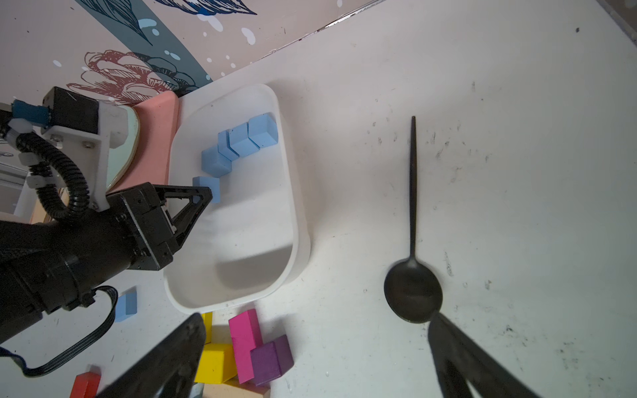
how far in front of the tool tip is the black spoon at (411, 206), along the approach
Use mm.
Roughly 145 mm ahead of the tips.

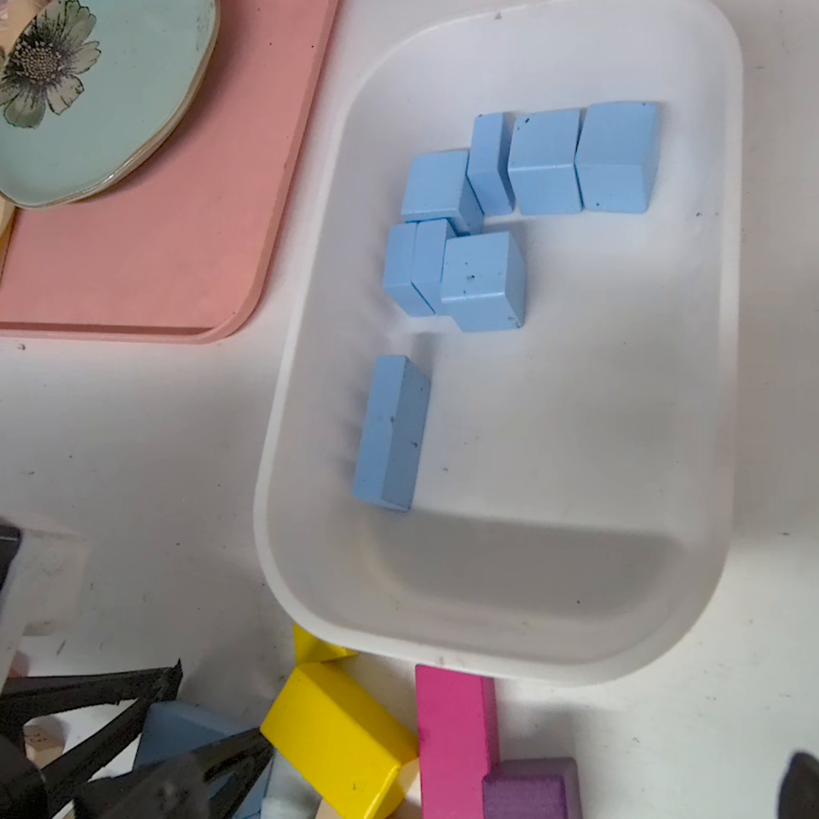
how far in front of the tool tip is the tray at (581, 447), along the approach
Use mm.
Roughly 161 mm ahead of the tips.

